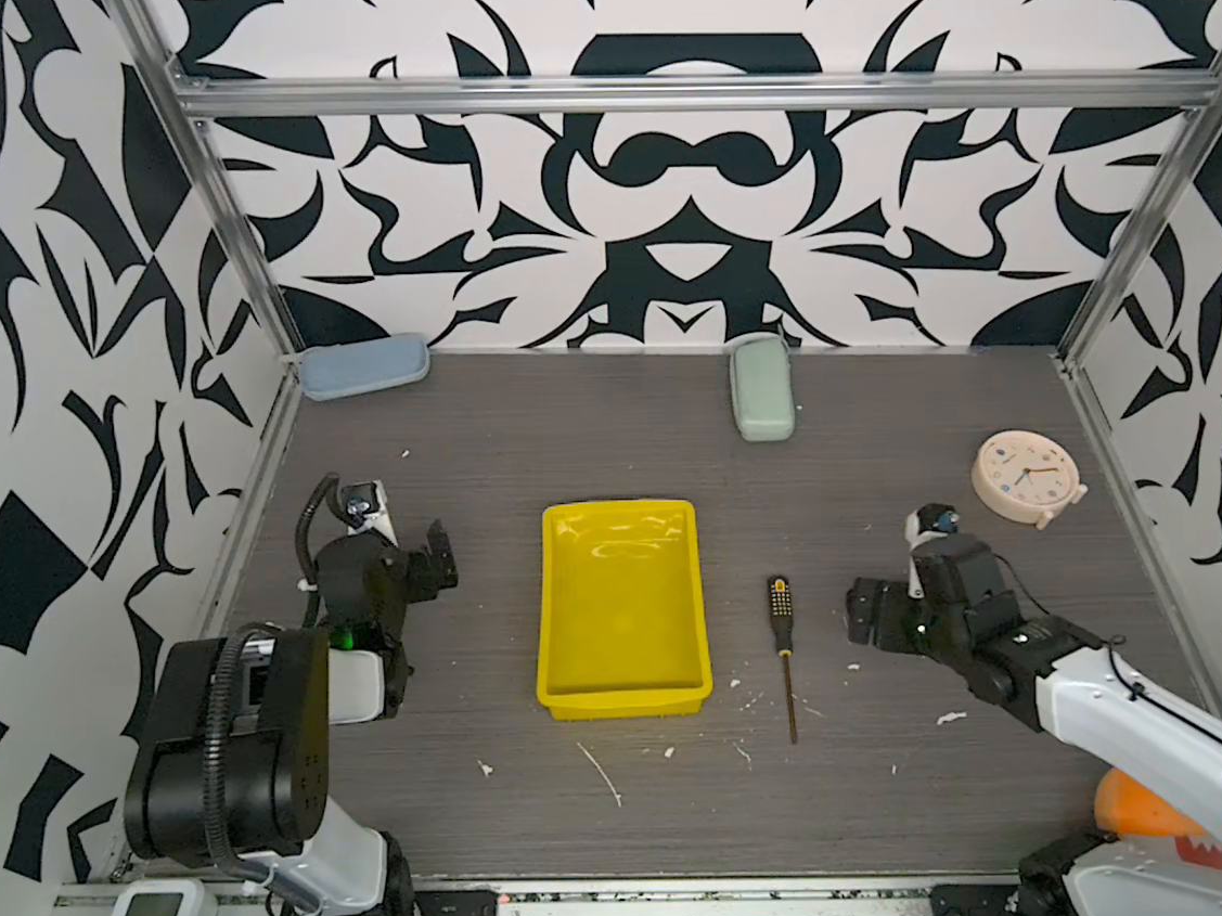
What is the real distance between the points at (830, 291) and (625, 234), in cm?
31.4
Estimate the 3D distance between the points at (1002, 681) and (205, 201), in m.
1.04
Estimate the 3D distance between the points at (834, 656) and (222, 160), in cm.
95.9
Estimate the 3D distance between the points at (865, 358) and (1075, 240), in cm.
32.4
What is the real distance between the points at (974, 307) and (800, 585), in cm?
53.7
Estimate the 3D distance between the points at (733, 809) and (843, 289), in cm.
72.7
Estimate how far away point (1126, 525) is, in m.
1.09
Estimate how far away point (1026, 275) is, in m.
1.18
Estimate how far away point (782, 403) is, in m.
1.13
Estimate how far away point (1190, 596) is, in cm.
102.7
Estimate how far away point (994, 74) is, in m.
0.95
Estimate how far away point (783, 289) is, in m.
1.21
